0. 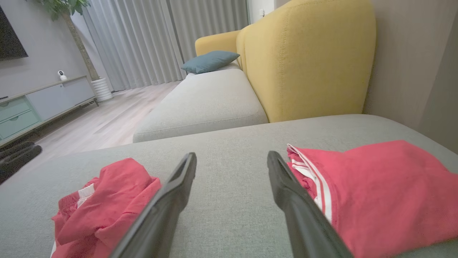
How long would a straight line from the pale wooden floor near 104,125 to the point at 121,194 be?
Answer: 2108 millimetres
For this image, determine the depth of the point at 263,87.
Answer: 736 millimetres
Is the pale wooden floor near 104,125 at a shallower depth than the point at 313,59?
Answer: Nope
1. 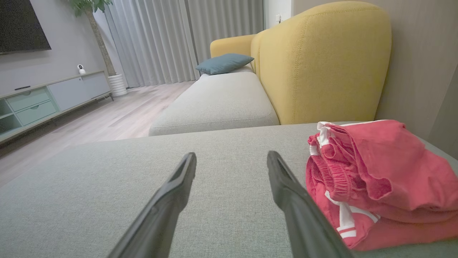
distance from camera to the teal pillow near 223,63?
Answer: 1700 millimetres
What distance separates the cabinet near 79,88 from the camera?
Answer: 2306 millimetres
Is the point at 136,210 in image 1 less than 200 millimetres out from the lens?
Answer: Nope
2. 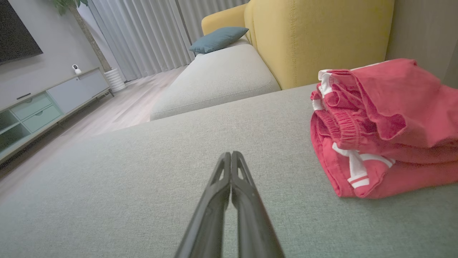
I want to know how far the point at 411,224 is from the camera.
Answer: 159 millimetres
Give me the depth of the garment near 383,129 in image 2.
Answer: 162 millimetres
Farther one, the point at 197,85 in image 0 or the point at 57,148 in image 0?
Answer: The point at 57,148 in image 0
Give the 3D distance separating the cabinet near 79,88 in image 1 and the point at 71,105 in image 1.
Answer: 288 millimetres
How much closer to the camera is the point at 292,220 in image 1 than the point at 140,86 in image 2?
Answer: 2982 millimetres
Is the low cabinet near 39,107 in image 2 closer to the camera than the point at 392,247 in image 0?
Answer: Nope
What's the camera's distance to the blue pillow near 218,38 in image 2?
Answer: 1591 millimetres
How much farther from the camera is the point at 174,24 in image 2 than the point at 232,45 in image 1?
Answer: 602 millimetres
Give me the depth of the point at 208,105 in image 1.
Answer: 793 millimetres
